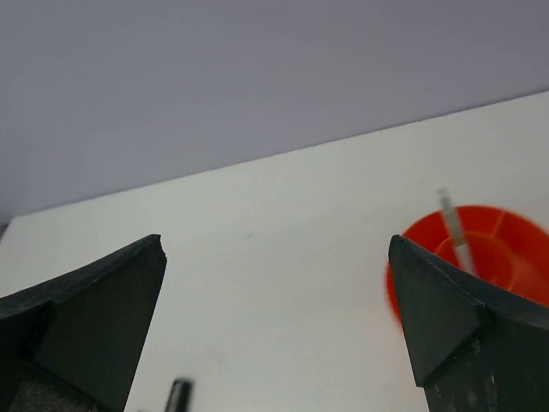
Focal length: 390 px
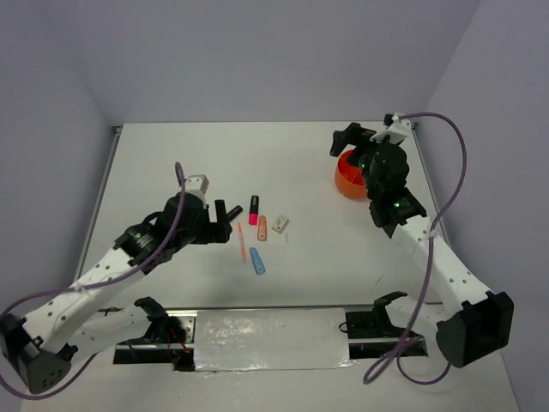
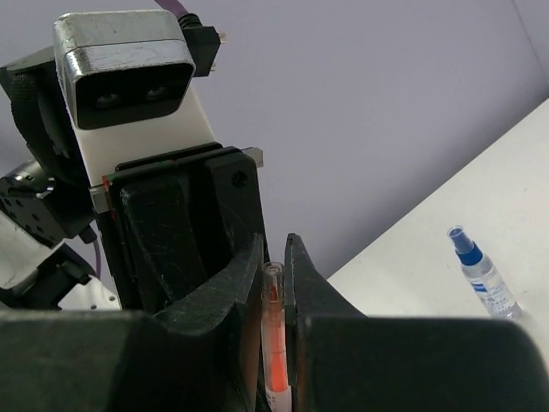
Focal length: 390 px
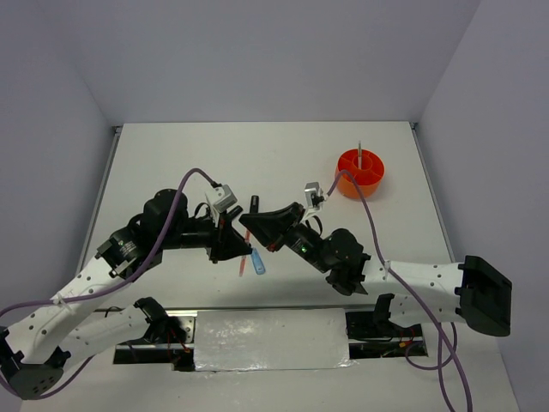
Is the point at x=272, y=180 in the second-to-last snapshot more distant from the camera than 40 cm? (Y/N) Y
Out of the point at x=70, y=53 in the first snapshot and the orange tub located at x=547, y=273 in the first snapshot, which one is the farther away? Probably the point at x=70, y=53 in the first snapshot.
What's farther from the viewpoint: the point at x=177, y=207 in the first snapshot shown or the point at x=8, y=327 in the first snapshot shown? The point at x=177, y=207 in the first snapshot shown, it's more distant.
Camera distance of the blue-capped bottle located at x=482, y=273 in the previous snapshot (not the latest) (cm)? Depth: 39.7 cm.
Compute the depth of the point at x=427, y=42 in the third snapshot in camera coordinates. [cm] Estimated at 69.3 cm.
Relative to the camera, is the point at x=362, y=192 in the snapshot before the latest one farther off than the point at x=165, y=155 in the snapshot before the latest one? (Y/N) Y
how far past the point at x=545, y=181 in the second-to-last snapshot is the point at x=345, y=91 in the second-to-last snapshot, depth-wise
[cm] Something like 16.0 cm.
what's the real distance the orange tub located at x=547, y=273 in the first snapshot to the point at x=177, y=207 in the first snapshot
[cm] About 52.3 cm.
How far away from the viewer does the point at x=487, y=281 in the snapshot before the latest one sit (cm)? The depth is 40.0 cm.
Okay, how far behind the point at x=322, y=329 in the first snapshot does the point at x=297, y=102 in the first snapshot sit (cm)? That's about 10.1 cm.
